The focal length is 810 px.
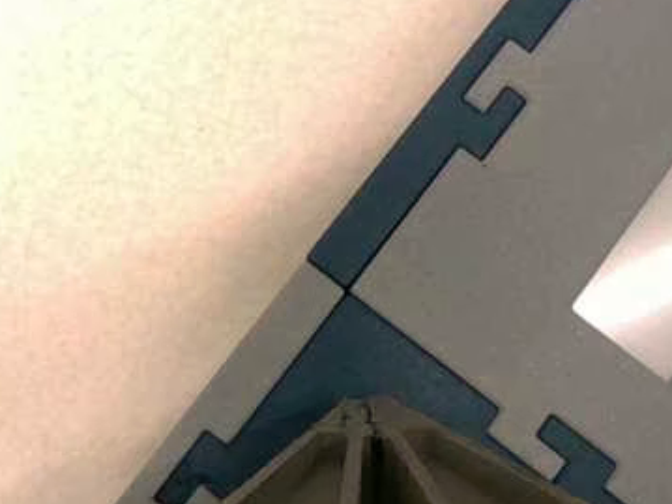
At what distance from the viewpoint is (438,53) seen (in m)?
0.259

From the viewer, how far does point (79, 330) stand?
23.6cm

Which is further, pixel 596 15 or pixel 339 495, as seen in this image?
pixel 596 15

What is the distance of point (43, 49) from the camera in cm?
24.8

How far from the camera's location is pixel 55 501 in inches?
8.95

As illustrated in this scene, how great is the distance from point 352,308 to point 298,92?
11.5 cm

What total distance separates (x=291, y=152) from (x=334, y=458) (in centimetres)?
15.3

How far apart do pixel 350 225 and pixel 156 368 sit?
103mm

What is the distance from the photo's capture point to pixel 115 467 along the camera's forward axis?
23.0 cm

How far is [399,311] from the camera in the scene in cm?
15.7

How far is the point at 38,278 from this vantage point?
9.33 inches

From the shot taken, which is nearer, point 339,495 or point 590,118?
point 339,495

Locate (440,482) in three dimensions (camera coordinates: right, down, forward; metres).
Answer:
(0.013, 0.029, 0.100)

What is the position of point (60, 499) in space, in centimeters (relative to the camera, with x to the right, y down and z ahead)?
(-7.9, 7.1, 22.8)

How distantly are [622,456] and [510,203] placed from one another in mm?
54

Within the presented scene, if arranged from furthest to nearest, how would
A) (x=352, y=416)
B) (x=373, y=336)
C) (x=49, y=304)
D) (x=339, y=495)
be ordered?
1. (x=49, y=304)
2. (x=373, y=336)
3. (x=352, y=416)
4. (x=339, y=495)

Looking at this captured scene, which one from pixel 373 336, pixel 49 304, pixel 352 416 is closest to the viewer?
pixel 352 416

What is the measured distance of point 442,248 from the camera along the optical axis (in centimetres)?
16.0

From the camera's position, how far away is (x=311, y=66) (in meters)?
0.255

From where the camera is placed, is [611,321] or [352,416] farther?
[611,321]

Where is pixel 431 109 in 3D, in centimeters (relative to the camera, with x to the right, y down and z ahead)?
(1.9, -2.8, 16.4)

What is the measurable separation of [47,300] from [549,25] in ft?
0.515

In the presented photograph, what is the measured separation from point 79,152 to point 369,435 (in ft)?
0.523
